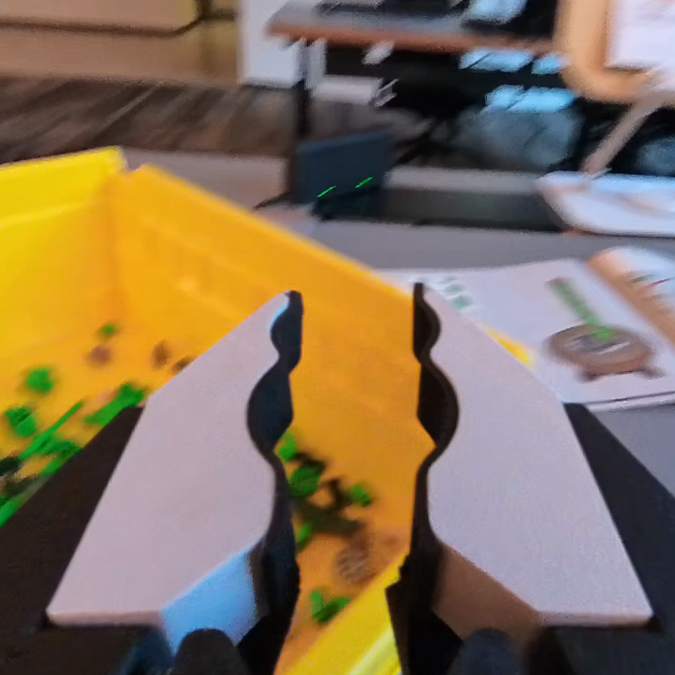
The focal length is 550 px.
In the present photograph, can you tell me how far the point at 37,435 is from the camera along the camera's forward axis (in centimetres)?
27.9

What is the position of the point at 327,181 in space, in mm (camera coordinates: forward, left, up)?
(559, 9, 156)

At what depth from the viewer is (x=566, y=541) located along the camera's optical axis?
69 millimetres

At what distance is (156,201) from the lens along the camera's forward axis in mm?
311

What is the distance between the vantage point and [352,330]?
233 millimetres

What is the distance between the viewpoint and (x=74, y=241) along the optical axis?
0.335 metres

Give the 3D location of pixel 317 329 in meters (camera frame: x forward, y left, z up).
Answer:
(0.249, 0.008, 0.003)

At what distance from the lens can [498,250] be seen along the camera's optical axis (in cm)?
49.3

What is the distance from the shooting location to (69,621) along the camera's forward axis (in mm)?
64

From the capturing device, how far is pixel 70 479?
83 millimetres

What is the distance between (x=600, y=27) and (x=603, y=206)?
18.7cm

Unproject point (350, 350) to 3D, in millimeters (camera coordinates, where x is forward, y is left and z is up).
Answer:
(238, -6, -6)

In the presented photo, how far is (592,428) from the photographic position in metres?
0.087
